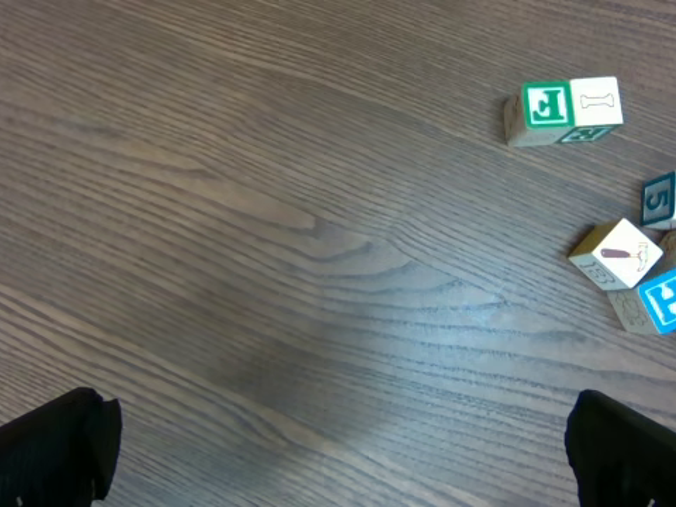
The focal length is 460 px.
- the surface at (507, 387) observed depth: 28.7 cm.
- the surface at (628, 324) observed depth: 28.7 cm.
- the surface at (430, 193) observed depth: 30.3 cm.
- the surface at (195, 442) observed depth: 28.0 cm.
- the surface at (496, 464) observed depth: 28.1 cm.
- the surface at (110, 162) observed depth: 30.3 cm.
